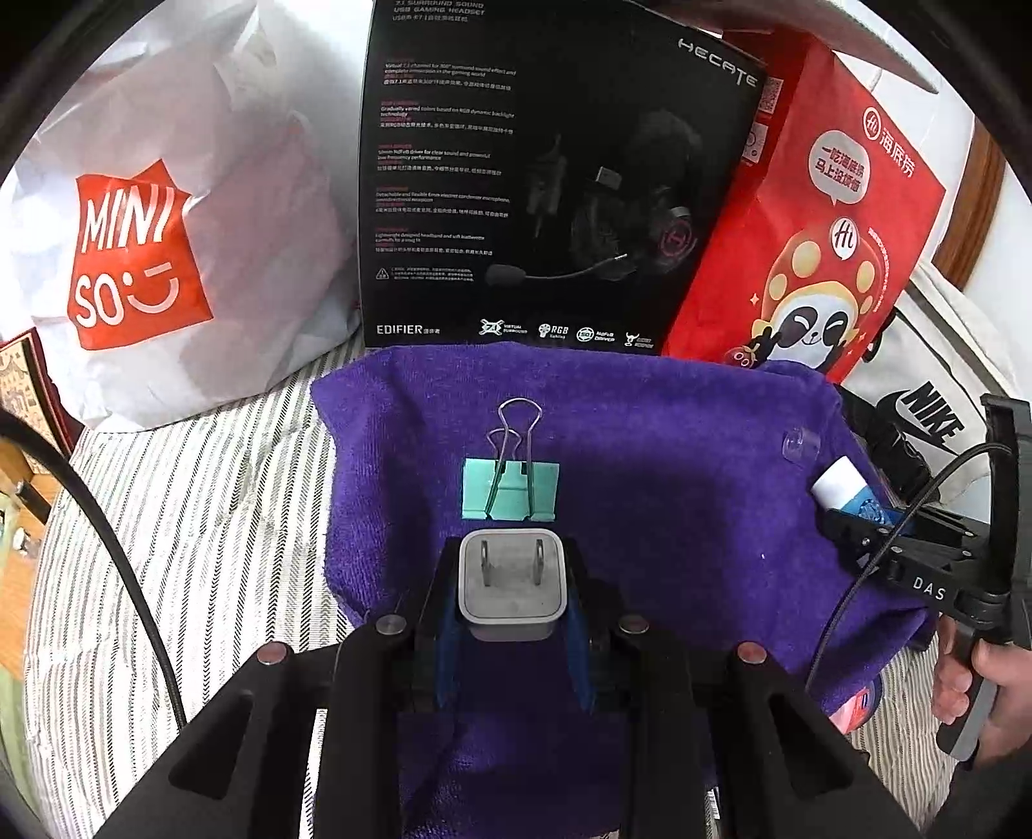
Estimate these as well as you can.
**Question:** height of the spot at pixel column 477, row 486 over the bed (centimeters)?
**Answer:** roughly 2.1cm

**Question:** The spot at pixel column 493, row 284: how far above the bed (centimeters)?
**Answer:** roughly 5.2cm

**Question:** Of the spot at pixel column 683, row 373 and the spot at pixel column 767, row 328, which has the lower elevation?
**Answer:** the spot at pixel column 683, row 373

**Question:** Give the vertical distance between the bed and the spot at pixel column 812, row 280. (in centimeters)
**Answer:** roughly 11.3cm

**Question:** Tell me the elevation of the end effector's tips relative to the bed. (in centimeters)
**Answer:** roughly 3.9cm

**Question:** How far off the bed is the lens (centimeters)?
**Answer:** roughly 16.1cm

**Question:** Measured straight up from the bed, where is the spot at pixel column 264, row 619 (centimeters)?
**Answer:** roughly 0.0cm

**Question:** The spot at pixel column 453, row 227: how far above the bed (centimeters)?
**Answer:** roughly 8.6cm

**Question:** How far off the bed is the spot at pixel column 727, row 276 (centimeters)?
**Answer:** roughly 9.1cm

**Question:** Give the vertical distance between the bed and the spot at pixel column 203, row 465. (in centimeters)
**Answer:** roughly 0.0cm

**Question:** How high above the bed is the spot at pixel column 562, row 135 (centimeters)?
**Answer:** roughly 14.5cm

